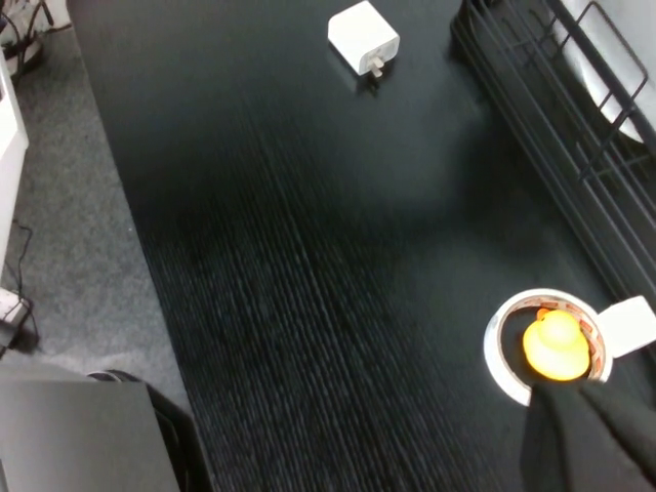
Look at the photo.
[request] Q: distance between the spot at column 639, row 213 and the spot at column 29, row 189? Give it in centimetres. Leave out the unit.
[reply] 149.7
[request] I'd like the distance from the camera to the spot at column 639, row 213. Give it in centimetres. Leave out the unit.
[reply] 54.2
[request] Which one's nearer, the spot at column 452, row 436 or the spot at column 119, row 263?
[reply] spot at column 452, row 436
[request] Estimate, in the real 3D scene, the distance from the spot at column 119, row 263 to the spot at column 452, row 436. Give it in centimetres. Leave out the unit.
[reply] 123.6
